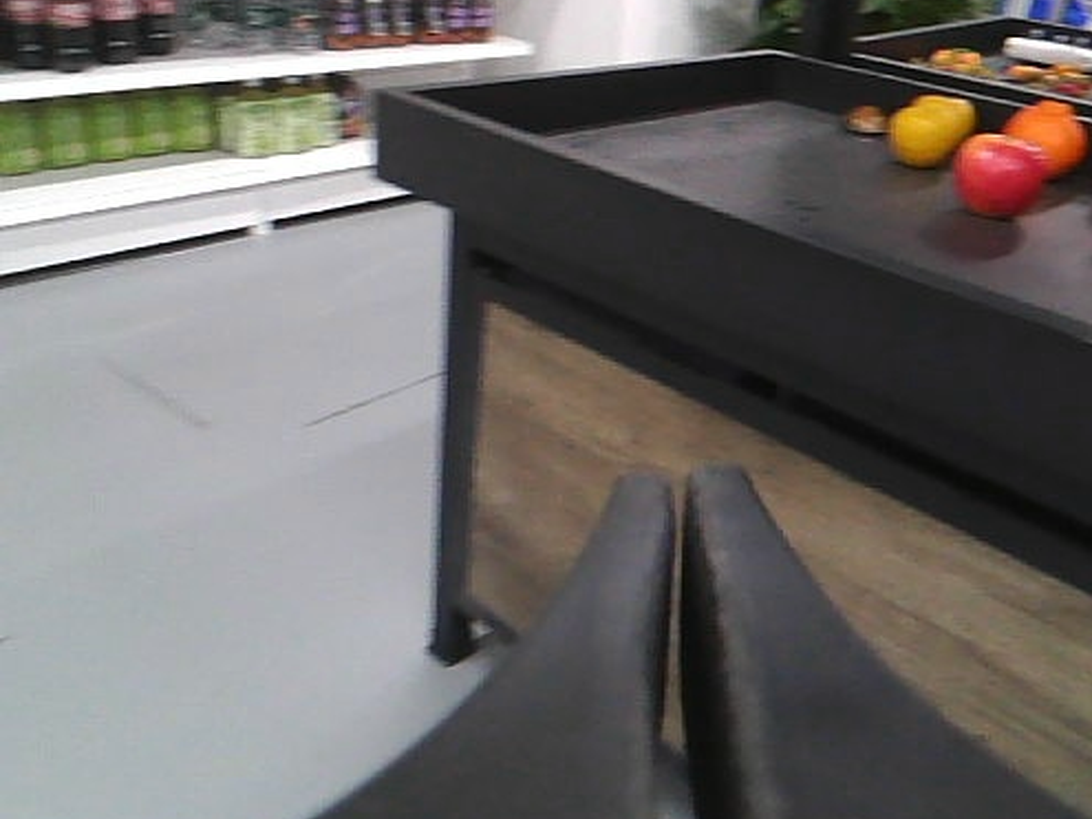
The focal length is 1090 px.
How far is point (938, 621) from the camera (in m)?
0.841
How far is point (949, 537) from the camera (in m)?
0.801
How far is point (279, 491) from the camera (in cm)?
174.0
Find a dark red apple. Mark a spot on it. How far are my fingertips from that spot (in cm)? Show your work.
Where the fingertips would meet: pixel (680, 545), depth ≈ 12.0 cm
Dark red apple: pixel (1002, 168), depth ≈ 114.9 cm
Ahead = object depth − fingertip depth = 114.9 − 12.0 = 102.9 cm
Right of the fingertips ≈ 34.1 cm
Down from the fingertips ≈ -14.0 cm
Distance = √(ahead² + right² + down²) = √(102.9² + 34.1² + (-14.0)²) = 109.3 cm
